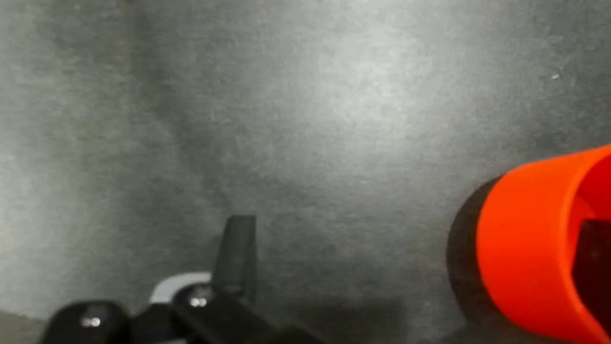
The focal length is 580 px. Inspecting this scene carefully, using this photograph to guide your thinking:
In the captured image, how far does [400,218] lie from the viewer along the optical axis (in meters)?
0.181

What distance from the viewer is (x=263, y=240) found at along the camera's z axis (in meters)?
0.177

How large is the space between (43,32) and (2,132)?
0.105 feet

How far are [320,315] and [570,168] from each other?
8.3 cm

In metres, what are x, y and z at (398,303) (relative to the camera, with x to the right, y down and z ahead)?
(0.029, 0.041, 0.179)

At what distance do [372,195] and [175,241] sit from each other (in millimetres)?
61

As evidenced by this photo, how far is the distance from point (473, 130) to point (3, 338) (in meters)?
0.154

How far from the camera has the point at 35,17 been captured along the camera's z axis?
17.6 cm

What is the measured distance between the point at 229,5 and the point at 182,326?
10.9 centimetres

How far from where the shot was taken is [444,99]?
185 mm

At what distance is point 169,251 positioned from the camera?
0.174 m

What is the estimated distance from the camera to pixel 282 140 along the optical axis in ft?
0.589

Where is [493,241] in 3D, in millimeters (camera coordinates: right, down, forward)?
(56, 20, 172)

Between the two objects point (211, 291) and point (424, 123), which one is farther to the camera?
point (424, 123)

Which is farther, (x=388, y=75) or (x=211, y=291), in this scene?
(x=388, y=75)

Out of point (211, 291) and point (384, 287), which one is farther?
point (384, 287)

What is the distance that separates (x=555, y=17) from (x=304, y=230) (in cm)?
10.8

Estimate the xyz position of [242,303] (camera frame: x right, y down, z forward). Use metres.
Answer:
(-0.012, 0.025, 0.113)

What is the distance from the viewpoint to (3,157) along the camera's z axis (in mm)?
172

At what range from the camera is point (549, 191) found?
0.507 ft

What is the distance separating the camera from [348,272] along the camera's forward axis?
0.178 m
